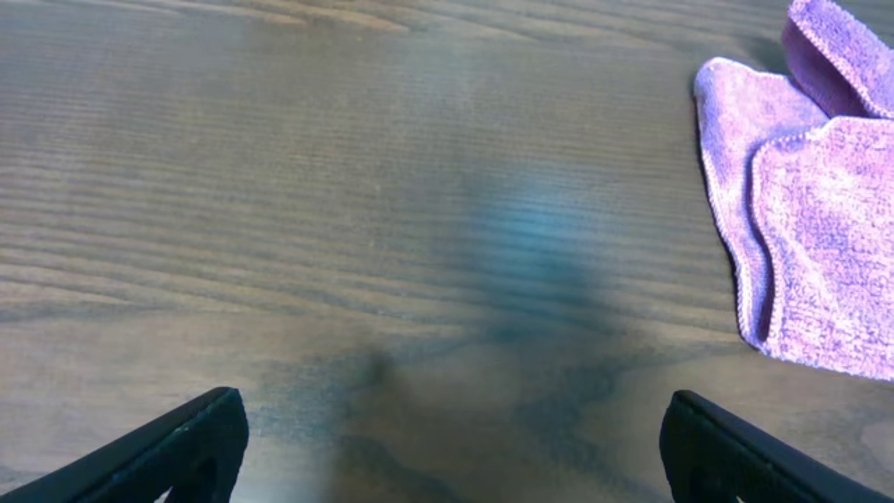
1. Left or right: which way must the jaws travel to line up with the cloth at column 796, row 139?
right
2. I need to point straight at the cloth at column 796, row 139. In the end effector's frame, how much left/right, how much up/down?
18.1 centimeters right; 2.3 centimeters up
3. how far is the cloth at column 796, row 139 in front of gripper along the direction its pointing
16.5 centimeters
